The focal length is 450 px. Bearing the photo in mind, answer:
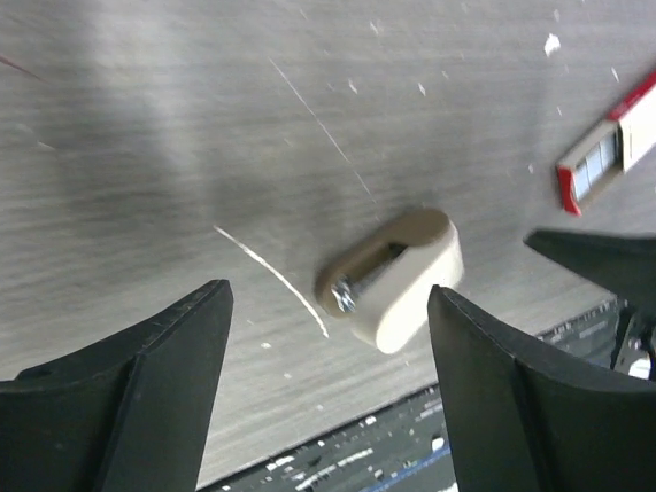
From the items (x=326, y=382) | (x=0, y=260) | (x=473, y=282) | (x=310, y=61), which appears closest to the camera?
(x=0, y=260)

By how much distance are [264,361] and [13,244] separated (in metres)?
0.11

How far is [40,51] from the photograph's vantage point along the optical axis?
11.9 centimetres

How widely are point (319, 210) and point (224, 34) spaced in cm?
7.4

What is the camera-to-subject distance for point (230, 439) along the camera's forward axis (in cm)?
20.7

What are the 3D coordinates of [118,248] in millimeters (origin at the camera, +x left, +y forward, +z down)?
(69, 149, 1)

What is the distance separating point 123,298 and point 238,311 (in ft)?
0.14

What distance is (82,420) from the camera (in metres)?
0.06

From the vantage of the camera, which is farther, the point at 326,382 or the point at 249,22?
the point at 326,382

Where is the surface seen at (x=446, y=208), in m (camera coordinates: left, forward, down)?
(-0.058, 0.221, -0.019)

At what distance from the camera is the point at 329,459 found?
24.9cm

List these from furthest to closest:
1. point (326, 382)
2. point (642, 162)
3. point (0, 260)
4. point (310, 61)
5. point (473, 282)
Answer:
point (642, 162) > point (473, 282) > point (326, 382) > point (310, 61) > point (0, 260)

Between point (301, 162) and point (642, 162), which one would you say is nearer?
point (301, 162)

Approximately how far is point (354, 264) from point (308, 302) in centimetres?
2.6

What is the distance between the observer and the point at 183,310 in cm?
11.4

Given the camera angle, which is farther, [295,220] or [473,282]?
[473,282]

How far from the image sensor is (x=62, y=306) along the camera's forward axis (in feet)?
0.48

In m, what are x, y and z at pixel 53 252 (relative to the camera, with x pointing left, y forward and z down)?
(0.085, 0.139, 0.002)

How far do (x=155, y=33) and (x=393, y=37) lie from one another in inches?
3.43

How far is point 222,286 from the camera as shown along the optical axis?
140 millimetres

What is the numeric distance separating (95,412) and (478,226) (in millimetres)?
211

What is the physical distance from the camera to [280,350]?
0.20m

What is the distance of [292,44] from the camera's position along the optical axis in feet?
0.50
